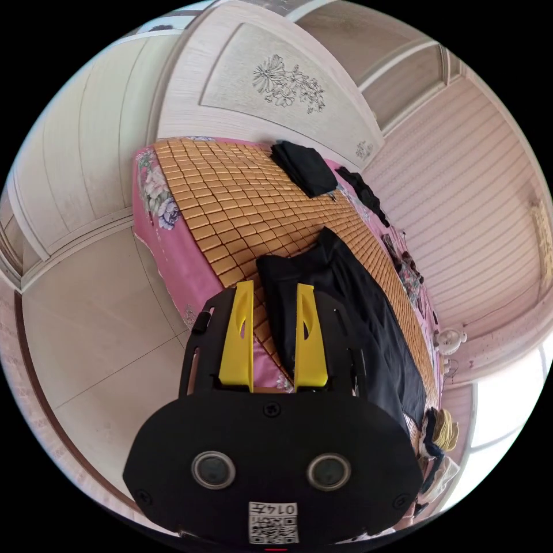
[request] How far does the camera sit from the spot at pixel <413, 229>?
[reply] 53.8 in
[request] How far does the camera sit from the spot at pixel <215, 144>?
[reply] 14.4 in
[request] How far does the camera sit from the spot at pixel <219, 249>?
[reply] 9.9 in
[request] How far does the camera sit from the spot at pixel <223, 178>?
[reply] 12.8 in
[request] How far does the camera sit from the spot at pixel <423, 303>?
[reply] 38.7 in
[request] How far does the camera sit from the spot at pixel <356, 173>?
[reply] 41.1 in
